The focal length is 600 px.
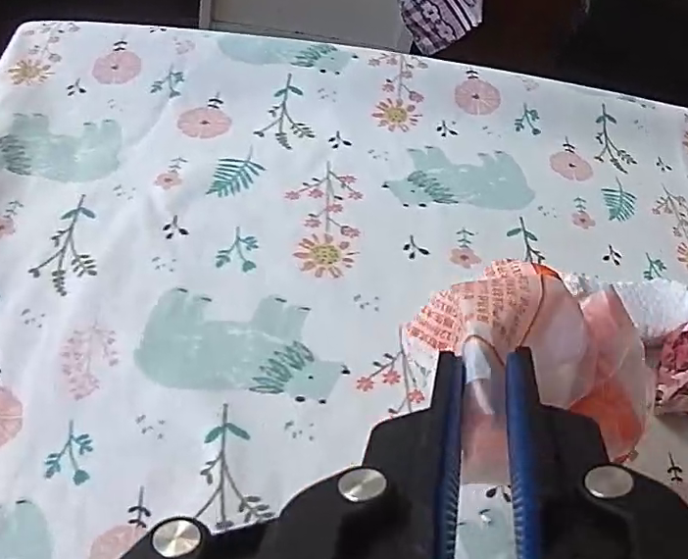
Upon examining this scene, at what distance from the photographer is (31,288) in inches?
7.58

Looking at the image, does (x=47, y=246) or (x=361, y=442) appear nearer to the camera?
(x=361, y=442)

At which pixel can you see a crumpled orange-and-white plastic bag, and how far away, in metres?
[541,328], 0.135 metres

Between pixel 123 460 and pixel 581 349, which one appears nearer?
pixel 581 349

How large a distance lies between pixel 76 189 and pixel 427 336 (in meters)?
0.16

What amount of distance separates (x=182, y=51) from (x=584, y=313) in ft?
0.73

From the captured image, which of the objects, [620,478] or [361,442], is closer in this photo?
[620,478]

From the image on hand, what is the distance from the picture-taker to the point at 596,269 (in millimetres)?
238

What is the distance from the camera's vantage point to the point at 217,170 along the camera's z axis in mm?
241

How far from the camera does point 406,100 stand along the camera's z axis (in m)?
0.28

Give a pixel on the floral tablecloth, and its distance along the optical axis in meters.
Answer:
(198, 190), 0.232 meters

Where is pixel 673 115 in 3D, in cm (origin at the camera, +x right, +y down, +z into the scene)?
(19.0, -9.5, 30.5)

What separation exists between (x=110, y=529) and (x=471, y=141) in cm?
22.4

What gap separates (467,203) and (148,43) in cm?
17.4

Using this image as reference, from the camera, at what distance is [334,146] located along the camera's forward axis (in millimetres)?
260

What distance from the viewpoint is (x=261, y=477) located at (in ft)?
0.55

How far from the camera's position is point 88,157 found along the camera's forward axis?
23.4cm

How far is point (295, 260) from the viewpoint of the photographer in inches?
8.65

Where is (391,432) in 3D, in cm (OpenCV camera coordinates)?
(0.7, 2.5, 9.7)
